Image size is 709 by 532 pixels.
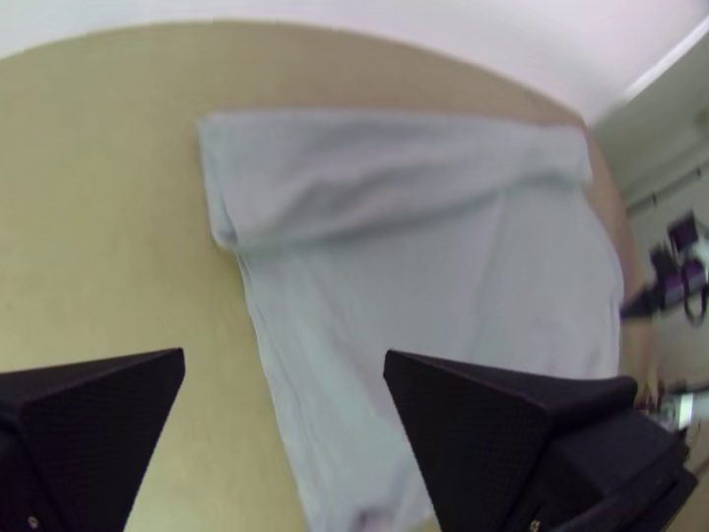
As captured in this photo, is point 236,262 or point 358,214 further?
point 358,214

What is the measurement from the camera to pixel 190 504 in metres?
0.175

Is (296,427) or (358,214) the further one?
(358,214)

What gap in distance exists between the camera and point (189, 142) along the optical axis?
25.2cm

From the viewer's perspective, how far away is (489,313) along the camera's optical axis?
0.331 meters

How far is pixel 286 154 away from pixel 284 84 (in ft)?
0.306

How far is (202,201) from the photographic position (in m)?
0.243

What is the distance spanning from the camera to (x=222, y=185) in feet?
0.833

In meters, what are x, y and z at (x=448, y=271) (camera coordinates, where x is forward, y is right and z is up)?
(0.321, 0.091, -0.005)

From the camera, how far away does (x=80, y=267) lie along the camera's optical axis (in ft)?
0.620

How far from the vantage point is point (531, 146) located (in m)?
0.485

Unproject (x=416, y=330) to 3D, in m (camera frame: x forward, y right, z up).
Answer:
(0.288, 0.054, -0.055)

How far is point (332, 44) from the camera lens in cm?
36.4

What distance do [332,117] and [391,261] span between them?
156mm

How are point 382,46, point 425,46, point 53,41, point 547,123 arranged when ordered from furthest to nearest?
point 547,123 → point 425,46 → point 382,46 → point 53,41

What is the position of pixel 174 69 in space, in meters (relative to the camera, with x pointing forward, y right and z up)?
(0.267, -0.170, 0.203)

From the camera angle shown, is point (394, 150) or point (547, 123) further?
point (547, 123)

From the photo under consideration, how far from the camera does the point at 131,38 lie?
0.841 feet

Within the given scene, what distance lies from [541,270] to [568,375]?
0.146 meters

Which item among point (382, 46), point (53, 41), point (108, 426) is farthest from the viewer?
point (382, 46)

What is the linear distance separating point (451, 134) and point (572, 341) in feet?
1.045

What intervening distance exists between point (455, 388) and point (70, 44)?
0.467m

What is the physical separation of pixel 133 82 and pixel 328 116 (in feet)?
0.661
